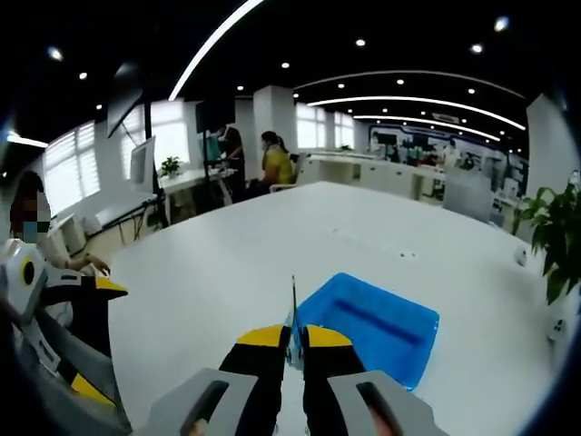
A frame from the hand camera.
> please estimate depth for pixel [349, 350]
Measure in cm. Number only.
7.3
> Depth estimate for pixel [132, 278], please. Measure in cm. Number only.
33.8
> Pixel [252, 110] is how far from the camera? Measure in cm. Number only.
404.5
